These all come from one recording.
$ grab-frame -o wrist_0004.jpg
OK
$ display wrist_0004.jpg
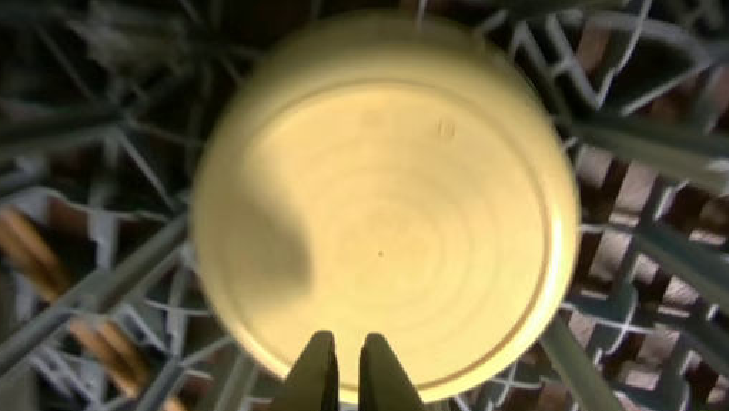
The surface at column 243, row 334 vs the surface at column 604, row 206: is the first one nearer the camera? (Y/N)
Y.
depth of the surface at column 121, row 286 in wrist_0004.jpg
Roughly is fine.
15 centimetres.
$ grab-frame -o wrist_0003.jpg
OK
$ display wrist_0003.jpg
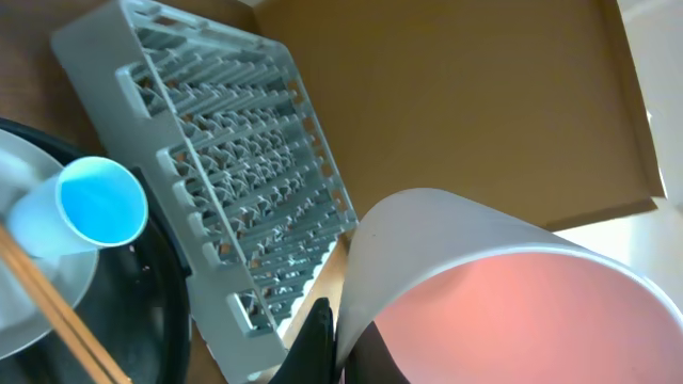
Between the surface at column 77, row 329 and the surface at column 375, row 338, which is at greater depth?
The surface at column 77, row 329.
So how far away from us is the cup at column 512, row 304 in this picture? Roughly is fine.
13 centimetres.
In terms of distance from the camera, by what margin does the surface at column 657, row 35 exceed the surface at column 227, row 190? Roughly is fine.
134 centimetres.
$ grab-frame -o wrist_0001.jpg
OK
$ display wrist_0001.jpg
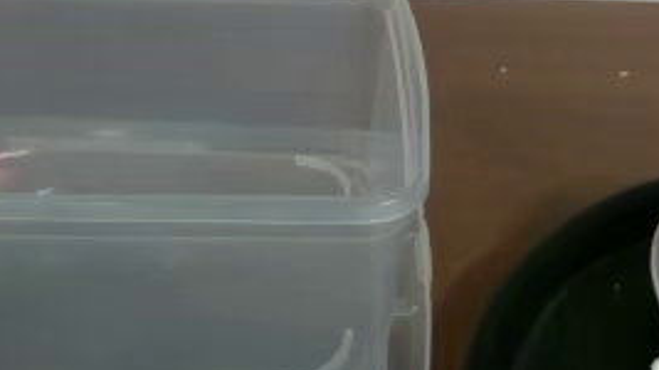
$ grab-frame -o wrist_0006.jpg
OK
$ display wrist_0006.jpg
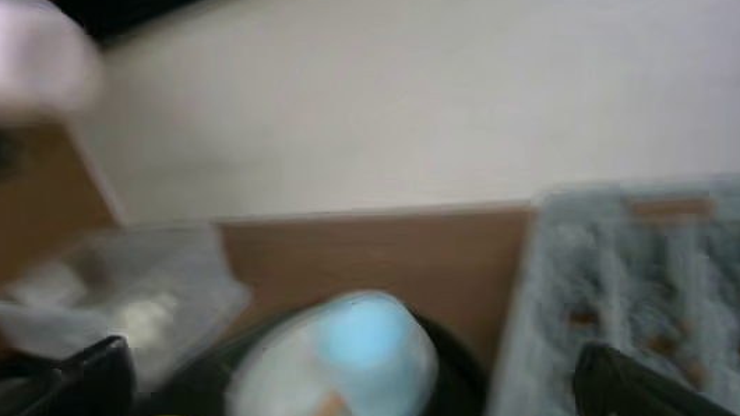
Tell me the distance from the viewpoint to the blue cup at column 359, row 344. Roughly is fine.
35 centimetres.
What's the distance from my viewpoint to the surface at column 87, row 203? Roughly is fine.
102 centimetres.
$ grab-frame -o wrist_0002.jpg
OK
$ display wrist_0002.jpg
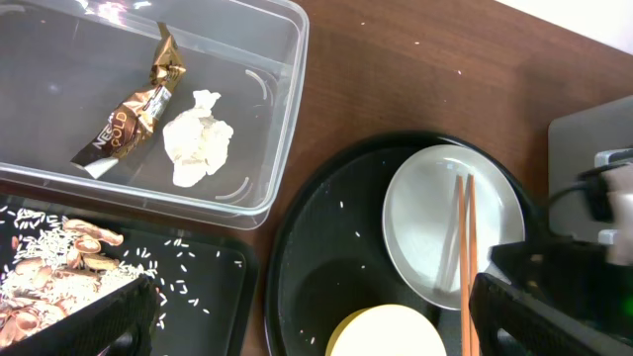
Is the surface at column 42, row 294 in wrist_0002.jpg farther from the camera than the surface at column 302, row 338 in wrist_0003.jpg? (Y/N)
Y.
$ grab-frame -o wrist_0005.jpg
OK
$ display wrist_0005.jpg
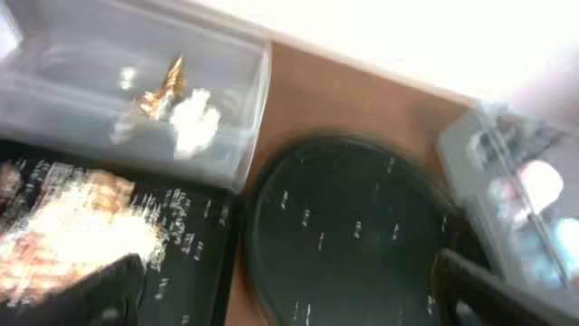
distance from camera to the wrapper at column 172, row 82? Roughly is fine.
41 centimetres.
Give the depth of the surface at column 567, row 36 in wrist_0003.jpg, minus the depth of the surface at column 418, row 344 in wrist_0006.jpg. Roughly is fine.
44 centimetres.
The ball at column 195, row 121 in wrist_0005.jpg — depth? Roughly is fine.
37 centimetres.
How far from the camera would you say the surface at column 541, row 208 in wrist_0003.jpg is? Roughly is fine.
90 centimetres.
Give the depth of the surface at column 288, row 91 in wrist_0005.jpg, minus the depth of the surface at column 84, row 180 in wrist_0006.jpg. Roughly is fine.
-49 centimetres.
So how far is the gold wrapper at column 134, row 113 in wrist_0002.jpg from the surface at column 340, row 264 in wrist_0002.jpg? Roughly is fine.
25 centimetres.
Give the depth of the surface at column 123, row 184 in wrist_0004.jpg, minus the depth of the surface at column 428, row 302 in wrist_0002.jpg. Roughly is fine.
-17 centimetres.
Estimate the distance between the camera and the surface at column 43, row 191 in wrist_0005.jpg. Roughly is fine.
31 centimetres.
